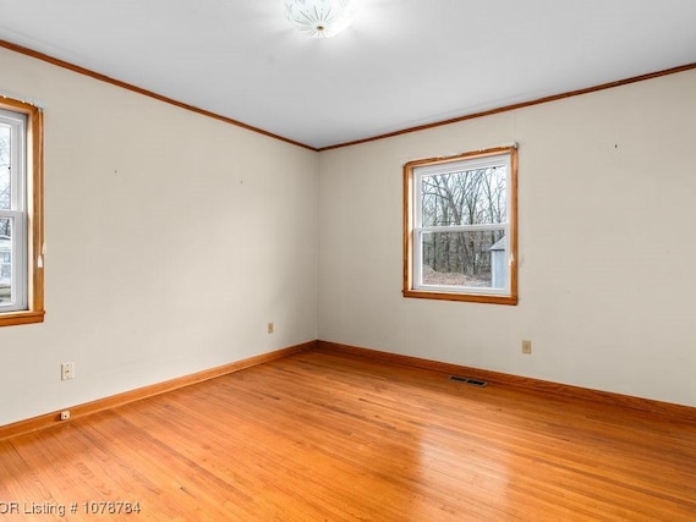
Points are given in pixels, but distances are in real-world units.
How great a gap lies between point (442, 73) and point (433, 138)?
1.13 meters

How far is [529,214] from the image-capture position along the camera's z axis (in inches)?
139

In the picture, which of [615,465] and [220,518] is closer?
[220,518]

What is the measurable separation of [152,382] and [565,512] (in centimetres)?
299

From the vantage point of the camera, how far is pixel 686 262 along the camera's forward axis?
114 inches

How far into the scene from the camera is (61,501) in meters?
1.86

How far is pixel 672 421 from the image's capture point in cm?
285

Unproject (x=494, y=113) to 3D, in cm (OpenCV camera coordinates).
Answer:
(134, -135, 368)

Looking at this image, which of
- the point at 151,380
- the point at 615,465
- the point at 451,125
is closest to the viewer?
the point at 615,465

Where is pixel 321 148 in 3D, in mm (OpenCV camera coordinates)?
(-336, -1399, 4959)

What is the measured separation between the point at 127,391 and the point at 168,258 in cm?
111

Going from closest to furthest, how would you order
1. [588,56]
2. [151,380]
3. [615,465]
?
[615,465]
[588,56]
[151,380]

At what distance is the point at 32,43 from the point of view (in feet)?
8.17

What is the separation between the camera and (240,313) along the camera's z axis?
406 centimetres

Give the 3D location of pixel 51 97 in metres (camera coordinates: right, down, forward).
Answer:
(-2.02, -1.12, 2.69)

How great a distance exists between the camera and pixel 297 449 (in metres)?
2.40

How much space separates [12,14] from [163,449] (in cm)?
264

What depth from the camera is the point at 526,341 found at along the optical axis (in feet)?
11.6

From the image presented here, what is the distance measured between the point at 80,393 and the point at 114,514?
1375 millimetres

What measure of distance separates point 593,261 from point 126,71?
3.85 m

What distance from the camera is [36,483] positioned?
2.01 meters

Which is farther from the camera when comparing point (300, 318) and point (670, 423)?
point (300, 318)

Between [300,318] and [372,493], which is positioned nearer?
[372,493]
